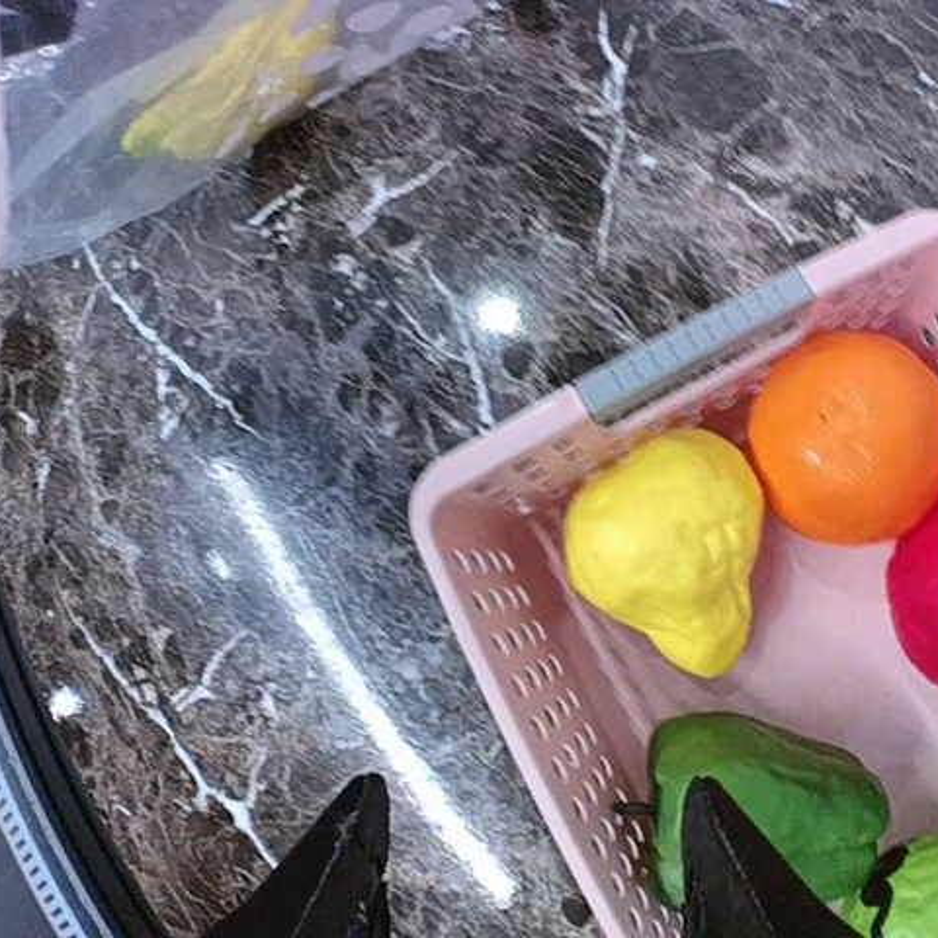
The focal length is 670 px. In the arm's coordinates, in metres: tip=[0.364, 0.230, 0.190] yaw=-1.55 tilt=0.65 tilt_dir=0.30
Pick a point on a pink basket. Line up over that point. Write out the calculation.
Pink basket: at (579, 688)
Spot straight below the gripper: (626, 670)
Gap right in the image ≈ -0.018 m
Gap up in the image ≈ -0.007 m
Image right, in the arm's axes = (cos(yaw), sin(yaw)) = (cos(-1.55), sin(-1.55)) = (0.021, -1.000)
Image up, in the arm's axes = (-sin(yaw), cos(yaw)) = (1.000, 0.021)
Move = gap right × image right + gap up × image up = -0.018 × (0.021, -1.000) + (-0.007) × (1.000, 0.021) = (-0.007, 0.018) m
New position = tip + move = (0.364, 0.230) + (-0.007, 0.018) = (0.357, 0.248) m
Length of the move = √((-0.007)² + 0.018²) = 0.019 m
Already lined up (within 0.02 m)? 0.019 < 0.02, so yes
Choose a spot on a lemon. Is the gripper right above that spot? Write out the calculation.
Lemon: at (661, 532)
Spot straight below the gripper: (626, 670)
Gap right in the image ≈ 0.017 m
Gap up in the image ≈ 0.051 m
Image right, in the arm's axes = (cos(yaw), sin(yaw)) = (cos(-1.55), sin(-1.55)) = (0.021, -1.000)
Image up, in the arm's axes = (-sin(yaw), cos(yaw)) = (1.000, 0.021)
Move = gap right × image right + gap up × image up = 0.017 × (0.021, -1.000) + 0.051 × (1.000, 0.021) = (0.051, -0.016) m
New position = tip + move = (0.364, 0.230) + (0.051, -0.016) = (0.415, 0.214) m
Length of the move = √(0.051² + (-0.016)²) = 0.053 m
Lined up (within 0.02 m)? 0.053 ≥ 0.02, so no
